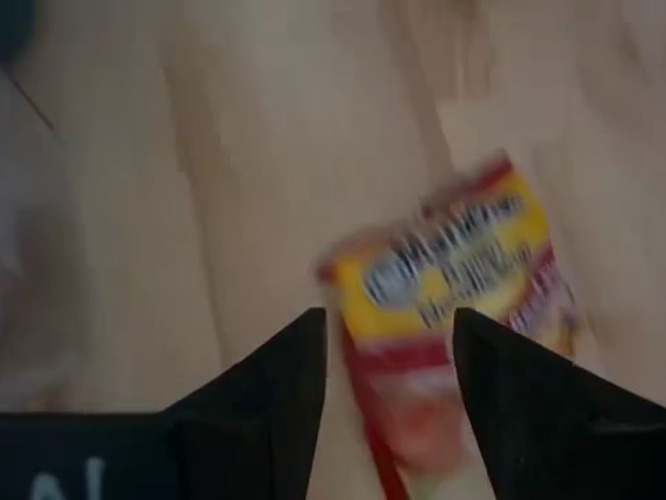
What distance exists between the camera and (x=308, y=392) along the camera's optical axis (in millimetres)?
81

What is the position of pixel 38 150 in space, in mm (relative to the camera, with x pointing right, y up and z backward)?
(-150, 51, -235)

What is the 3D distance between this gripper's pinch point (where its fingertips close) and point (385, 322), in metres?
0.07

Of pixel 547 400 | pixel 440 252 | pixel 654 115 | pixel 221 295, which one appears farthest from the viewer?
pixel 654 115

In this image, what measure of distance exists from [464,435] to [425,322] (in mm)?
48

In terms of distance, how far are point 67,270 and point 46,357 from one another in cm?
4.1

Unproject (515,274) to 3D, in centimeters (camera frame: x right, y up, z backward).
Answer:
(7.9, -1.0, -19.0)

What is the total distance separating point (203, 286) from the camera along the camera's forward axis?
224 mm

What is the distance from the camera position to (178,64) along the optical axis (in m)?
0.25

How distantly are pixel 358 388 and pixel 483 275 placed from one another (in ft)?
0.26

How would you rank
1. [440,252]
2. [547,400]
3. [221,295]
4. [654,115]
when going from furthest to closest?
[654,115] → [221,295] → [440,252] → [547,400]

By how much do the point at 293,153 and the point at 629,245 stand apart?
192mm

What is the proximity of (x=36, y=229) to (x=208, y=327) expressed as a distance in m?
0.10

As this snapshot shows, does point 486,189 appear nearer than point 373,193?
Yes

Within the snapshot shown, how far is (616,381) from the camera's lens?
223mm

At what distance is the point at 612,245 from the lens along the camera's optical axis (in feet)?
0.79

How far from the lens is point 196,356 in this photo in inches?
8.49

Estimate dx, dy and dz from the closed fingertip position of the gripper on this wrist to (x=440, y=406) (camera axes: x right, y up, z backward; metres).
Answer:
(0.026, -0.041, -0.065)

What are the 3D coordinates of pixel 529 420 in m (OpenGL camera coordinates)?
(0.031, -0.027, -0.069)

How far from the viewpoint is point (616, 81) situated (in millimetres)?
265

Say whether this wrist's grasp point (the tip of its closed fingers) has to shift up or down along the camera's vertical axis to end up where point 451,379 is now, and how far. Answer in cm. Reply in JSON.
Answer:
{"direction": "down", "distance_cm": 3.1}

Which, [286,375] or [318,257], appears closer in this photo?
[286,375]

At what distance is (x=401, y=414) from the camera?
0.18 m

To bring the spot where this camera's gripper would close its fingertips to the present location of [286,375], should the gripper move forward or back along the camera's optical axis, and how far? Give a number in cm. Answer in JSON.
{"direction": "back", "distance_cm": 3.8}

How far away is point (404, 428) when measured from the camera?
0.18m

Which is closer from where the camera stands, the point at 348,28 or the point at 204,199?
the point at 204,199

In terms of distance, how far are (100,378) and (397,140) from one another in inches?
7.47
